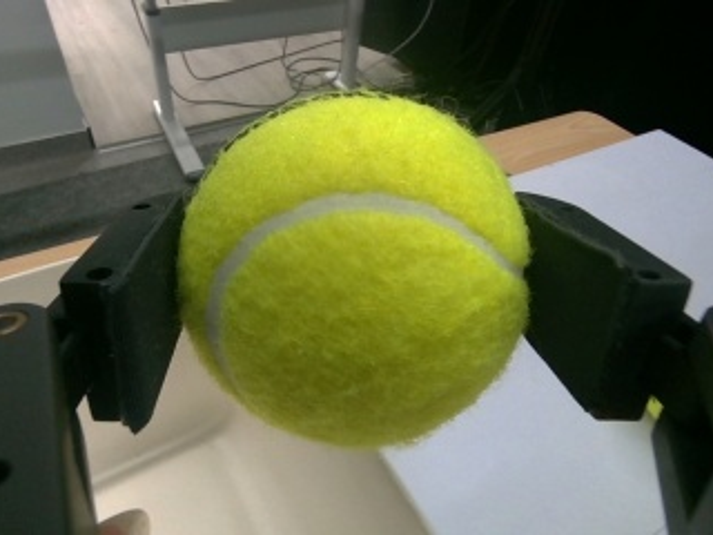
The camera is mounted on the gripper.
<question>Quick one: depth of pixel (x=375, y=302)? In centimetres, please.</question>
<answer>7.9 centimetres.</answer>
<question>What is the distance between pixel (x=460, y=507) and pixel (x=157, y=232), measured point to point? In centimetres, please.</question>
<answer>25.5 centimetres.</answer>
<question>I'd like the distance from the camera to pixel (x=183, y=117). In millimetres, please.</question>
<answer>1873 millimetres.</answer>
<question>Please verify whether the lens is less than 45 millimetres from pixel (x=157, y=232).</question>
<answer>No.</answer>
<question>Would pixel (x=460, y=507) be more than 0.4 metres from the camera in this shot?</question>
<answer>No.</answer>
